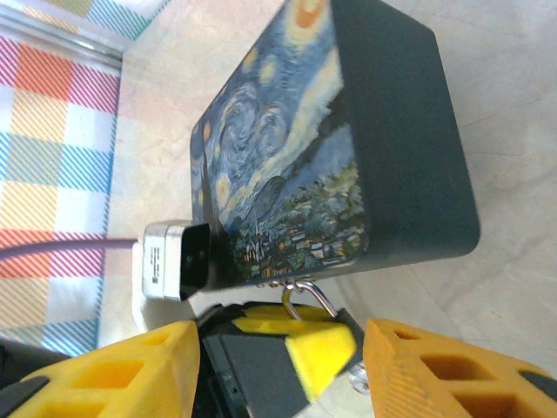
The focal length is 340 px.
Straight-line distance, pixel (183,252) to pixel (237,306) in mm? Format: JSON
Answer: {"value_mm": 61}
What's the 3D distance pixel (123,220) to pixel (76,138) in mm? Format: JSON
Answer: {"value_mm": 242}
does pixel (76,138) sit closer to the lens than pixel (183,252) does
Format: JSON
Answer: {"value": false}
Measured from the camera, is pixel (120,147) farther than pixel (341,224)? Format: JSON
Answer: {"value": true}
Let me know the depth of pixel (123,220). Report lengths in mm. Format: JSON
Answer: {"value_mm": 593}
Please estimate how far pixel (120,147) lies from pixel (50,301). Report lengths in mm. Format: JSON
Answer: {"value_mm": 325}
